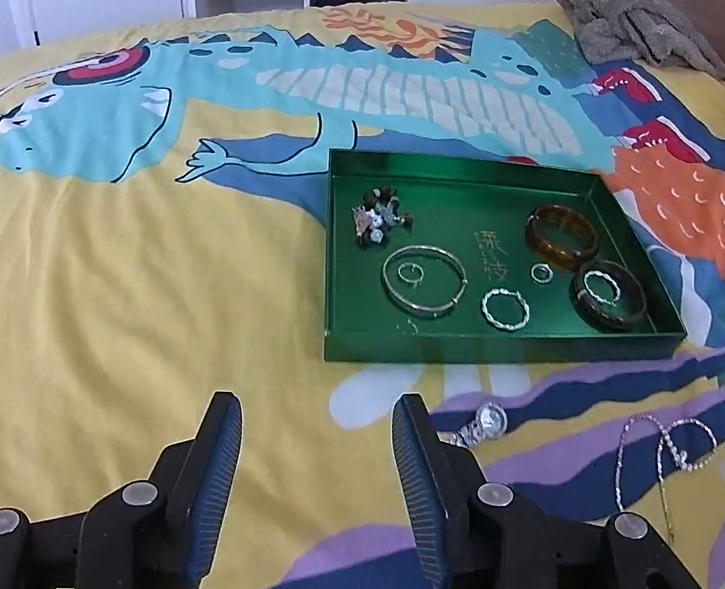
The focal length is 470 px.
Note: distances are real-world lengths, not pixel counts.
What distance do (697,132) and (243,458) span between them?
27.34 inches

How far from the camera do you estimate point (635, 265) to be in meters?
0.398

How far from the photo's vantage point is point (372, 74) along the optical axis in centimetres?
64.4

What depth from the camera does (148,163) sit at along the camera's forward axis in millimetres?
457

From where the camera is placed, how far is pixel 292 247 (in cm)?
38.6

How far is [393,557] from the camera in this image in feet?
0.775

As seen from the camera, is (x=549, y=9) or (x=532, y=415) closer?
(x=532, y=415)

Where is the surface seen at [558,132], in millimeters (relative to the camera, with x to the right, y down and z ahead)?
(271, -217, 574)

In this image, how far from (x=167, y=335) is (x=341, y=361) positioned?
12.7cm

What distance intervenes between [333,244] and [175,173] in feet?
0.653

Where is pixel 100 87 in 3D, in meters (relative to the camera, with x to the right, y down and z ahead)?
(-0.409, -0.330, 0.607)

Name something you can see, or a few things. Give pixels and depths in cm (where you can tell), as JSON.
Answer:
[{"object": "grey blanket", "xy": [633, 17], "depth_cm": 62.7}, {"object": "green tray", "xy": [497, 351], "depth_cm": 31.9}, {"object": "silver watch", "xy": [481, 424], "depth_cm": 29.3}, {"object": "yellow dinosaur bedspread", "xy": [1, 335], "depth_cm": 29.7}, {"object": "silver chain necklace", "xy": [664, 448]}]

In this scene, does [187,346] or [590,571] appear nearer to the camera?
[590,571]

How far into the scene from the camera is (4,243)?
1.184 feet

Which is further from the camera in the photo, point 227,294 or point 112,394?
point 227,294

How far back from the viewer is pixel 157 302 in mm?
337

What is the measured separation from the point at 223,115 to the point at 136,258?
0.865 ft

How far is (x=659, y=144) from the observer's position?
1.761ft
